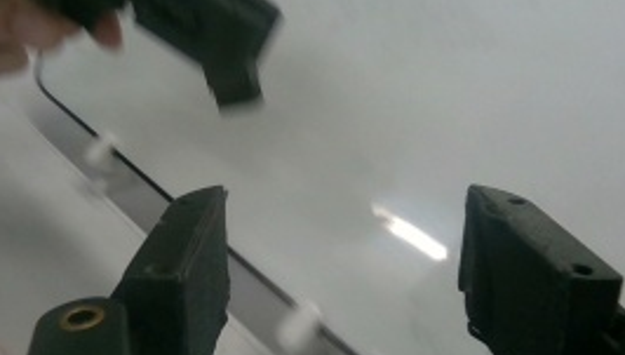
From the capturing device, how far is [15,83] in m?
0.409

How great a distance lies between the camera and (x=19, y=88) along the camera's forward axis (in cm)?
40.6

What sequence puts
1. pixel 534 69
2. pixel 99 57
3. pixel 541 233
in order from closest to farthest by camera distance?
pixel 541 233, pixel 534 69, pixel 99 57

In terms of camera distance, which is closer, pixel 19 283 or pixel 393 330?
pixel 393 330

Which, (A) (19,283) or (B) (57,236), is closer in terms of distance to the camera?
(A) (19,283)

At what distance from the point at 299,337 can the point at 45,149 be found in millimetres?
238

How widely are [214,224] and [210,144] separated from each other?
198 millimetres

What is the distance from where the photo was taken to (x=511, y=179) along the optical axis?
0.216m

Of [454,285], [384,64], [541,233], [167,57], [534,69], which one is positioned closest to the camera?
[541,233]

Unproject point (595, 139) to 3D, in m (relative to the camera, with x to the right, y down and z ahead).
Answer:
(0.115, -0.015, 0.211)

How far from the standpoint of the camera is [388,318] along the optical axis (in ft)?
0.686

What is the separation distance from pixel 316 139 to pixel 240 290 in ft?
0.290

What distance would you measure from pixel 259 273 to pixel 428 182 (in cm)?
8.8

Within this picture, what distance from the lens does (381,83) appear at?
258mm

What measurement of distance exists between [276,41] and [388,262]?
147 mm

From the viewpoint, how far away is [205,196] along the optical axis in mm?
95

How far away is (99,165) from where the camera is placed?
30.3 cm

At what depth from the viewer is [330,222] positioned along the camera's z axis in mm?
236

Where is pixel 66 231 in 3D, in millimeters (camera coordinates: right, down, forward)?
(-140, 31, 285)

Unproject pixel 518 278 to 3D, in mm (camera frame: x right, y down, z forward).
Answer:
(32, 16, 80)

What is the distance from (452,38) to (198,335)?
218mm

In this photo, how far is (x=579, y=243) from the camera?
7.7 centimetres
